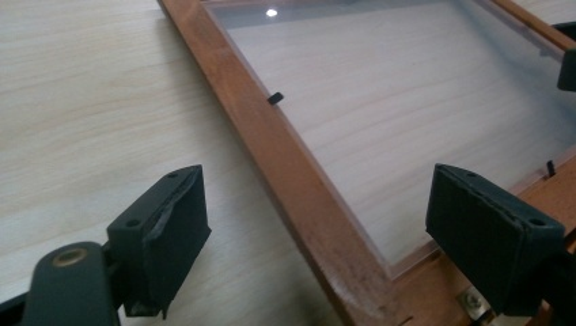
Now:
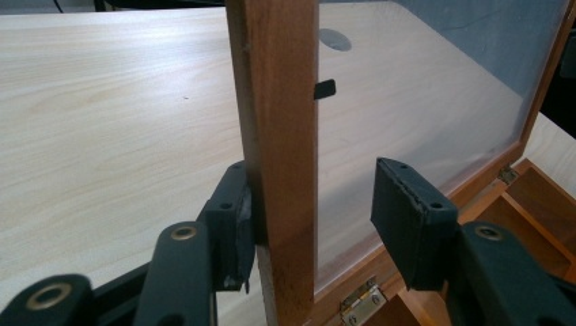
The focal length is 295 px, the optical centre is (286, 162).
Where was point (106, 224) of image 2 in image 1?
[122, 159]
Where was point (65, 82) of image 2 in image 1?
out of view
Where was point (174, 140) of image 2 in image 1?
hidden
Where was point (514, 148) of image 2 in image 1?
out of view
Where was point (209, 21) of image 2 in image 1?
out of view
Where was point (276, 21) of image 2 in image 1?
moved
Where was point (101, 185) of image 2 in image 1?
[115, 105]
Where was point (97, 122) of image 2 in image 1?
[110, 21]
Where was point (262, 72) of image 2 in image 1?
moved
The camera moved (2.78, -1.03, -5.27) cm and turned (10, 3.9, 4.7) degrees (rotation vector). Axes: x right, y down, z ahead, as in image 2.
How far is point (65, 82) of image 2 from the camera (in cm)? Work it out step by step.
In image 1: out of view, so can't triangulate
Depth by eye ≈ 22.0 cm
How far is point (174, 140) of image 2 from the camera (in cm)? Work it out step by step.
In image 1: hidden, so can't triangulate
Depth by eye ≈ 21.7 cm
